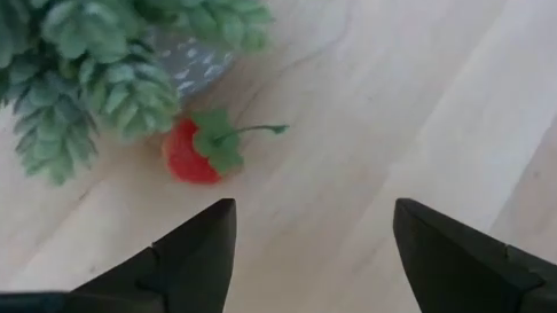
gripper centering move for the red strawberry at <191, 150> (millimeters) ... left 46 / up 7
